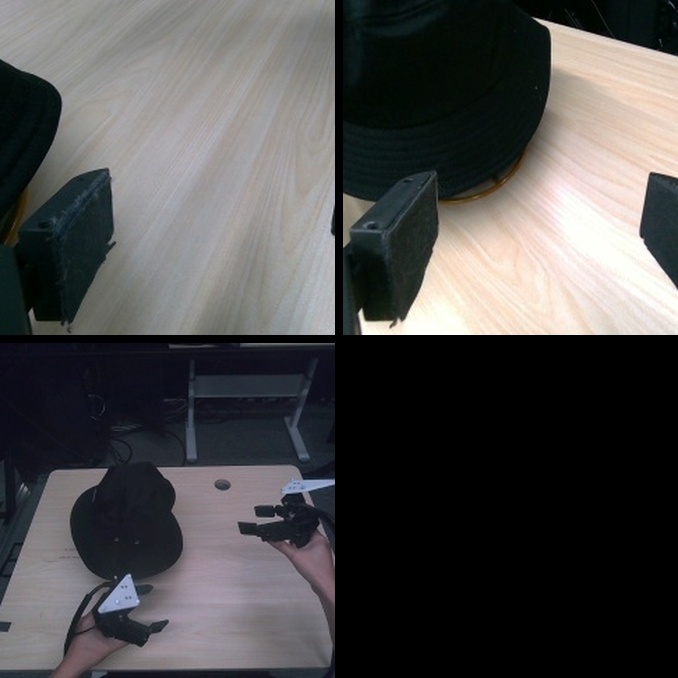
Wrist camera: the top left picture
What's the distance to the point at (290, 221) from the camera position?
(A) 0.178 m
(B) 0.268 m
(A) 0.178 m

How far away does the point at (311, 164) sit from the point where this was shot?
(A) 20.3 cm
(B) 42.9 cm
(A) 20.3 cm

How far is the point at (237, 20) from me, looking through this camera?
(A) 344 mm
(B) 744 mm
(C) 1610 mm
(A) 344 mm

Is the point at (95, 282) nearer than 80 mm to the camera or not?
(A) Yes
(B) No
(B) No

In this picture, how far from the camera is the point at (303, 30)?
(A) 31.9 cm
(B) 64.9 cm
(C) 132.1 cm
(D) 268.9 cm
(A) 31.9 cm

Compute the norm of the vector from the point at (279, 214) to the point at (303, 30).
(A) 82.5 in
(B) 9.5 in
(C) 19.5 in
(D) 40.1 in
(B) 9.5 in

